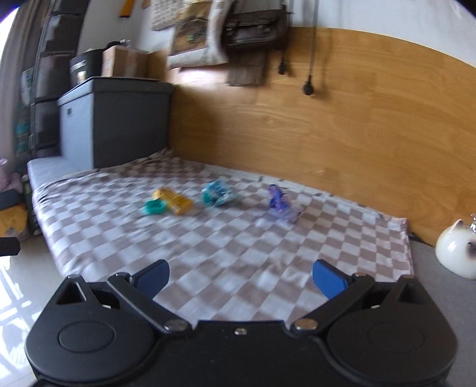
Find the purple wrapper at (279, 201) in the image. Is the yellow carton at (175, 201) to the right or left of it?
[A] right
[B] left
B
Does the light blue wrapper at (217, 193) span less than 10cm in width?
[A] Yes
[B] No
A
